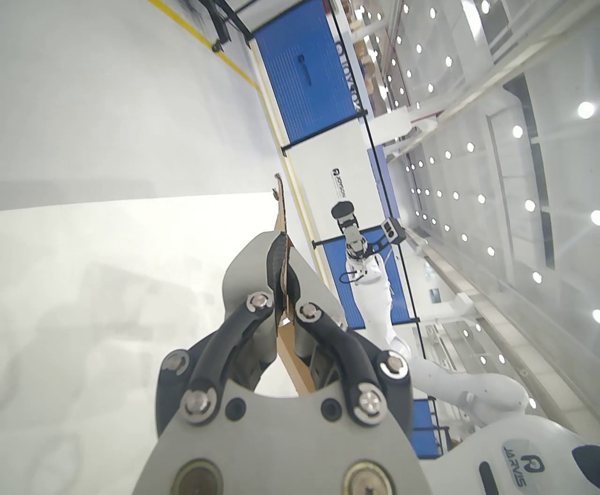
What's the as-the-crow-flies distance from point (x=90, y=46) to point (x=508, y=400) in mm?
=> About 1929 mm
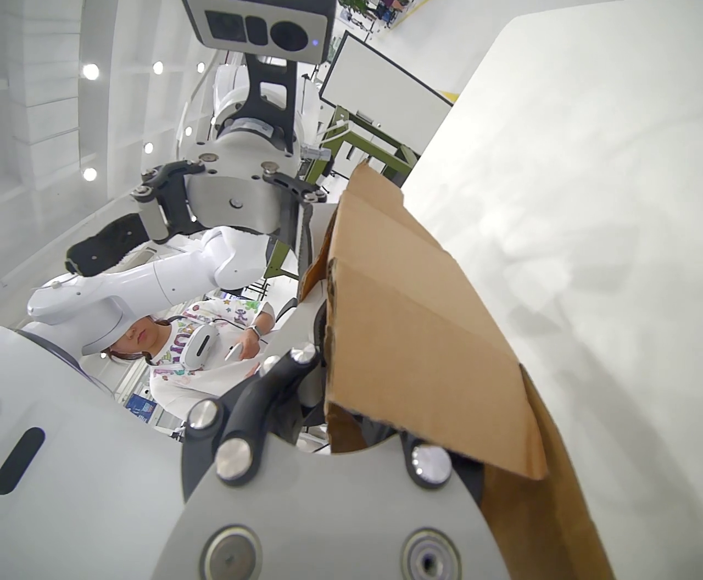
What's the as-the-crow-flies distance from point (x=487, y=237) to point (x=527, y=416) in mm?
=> About 244 mm
